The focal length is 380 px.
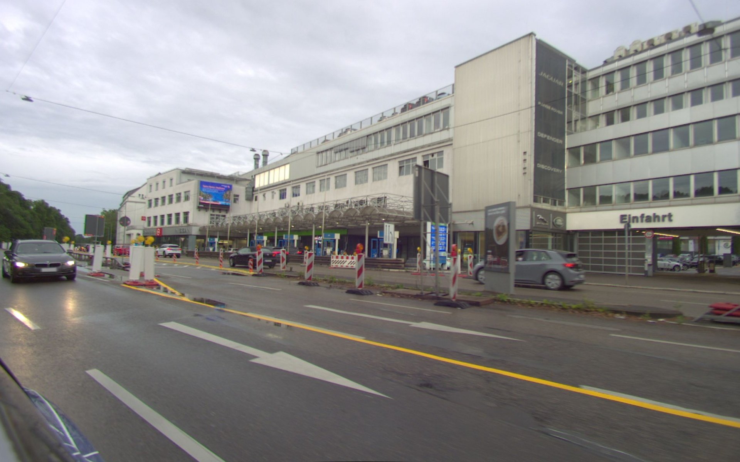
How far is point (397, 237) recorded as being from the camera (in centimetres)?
3017

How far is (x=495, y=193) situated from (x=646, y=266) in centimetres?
1194

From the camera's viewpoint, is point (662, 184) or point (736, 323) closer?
point (736, 323)

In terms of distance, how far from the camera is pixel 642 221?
28.8 metres

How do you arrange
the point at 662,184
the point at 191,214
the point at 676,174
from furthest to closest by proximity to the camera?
the point at 191,214 → the point at 662,184 → the point at 676,174

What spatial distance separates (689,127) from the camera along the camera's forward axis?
92.9 feet

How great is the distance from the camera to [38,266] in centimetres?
1367

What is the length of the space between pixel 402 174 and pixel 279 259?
2519 cm

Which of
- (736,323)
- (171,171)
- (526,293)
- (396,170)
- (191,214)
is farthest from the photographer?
(171,171)

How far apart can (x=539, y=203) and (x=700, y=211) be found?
10.0m

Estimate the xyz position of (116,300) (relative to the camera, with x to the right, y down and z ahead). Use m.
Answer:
(-5.76, 1.60, 8.97)

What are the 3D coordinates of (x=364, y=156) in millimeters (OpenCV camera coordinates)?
(38, -8906, 48146)

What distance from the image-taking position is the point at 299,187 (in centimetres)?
6133

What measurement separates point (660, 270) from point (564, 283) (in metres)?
19.6

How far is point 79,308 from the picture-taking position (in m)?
7.96

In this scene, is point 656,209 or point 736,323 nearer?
point 736,323

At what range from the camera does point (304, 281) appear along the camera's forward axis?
1504 centimetres

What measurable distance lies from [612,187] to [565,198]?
3.61 metres

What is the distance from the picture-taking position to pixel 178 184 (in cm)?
7504

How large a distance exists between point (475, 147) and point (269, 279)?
25603 mm

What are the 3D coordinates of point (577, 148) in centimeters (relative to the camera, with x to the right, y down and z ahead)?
(1911, -708, 3441)

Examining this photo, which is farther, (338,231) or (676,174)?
(338,231)

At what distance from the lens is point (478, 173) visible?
113 feet
